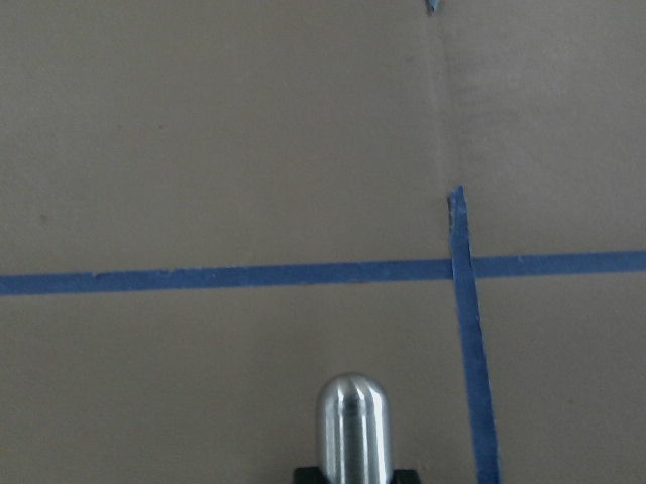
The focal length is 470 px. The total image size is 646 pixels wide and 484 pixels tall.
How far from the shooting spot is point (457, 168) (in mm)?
229

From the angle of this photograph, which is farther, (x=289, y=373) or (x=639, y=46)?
(x=639, y=46)

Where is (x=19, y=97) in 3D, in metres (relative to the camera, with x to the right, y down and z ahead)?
(-0.161, -0.078, 0.247)

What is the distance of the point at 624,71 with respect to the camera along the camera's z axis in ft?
0.80

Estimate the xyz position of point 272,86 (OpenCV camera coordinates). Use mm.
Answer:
(-27, -83, 246)

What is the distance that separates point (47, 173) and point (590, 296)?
263 millimetres

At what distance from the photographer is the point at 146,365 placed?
0.20 meters

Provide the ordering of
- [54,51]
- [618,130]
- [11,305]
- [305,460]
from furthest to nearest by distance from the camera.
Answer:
[54,51] > [618,130] > [11,305] > [305,460]

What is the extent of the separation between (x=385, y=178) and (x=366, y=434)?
0.12m

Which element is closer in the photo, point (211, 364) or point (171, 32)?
point (211, 364)

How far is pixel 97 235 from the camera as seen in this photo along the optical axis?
0.22 metres

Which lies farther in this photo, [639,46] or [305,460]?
[639,46]

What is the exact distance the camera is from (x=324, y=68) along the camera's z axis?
0.25 metres

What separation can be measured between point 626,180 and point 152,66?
247mm

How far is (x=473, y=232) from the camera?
21.8 cm

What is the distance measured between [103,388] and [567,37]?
0.945 feet

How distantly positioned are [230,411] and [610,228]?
0.623 feet

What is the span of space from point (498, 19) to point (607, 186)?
10.8 cm

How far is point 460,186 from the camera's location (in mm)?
226

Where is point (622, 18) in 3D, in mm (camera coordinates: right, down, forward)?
(163, -123, 254)

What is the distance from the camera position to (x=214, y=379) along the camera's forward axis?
0.659 feet

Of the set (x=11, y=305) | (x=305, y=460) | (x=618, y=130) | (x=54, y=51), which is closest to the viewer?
(x=305, y=460)

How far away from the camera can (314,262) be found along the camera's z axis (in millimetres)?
216
